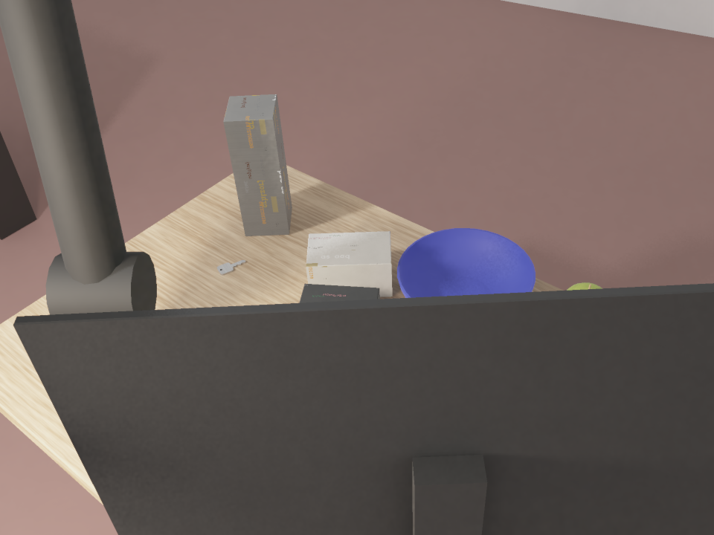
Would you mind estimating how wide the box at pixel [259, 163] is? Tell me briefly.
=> Best guess: 8.3 cm.
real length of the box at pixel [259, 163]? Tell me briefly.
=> Somewhere around 22.7 cm.
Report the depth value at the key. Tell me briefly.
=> Roughly 120.2 cm.
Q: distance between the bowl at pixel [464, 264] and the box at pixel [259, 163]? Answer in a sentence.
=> I'd say 34.7 cm.
